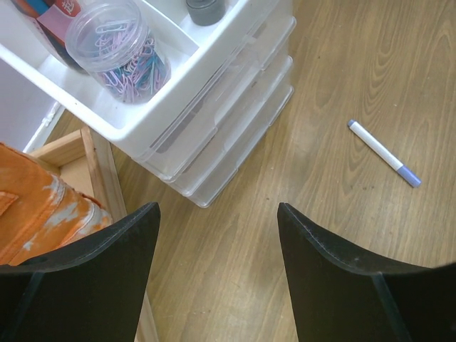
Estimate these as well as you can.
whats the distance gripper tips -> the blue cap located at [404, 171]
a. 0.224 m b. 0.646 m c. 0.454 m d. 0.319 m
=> d
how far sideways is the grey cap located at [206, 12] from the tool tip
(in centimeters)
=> Left by 1.3 cm.
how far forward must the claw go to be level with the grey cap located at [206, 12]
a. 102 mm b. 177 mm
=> b
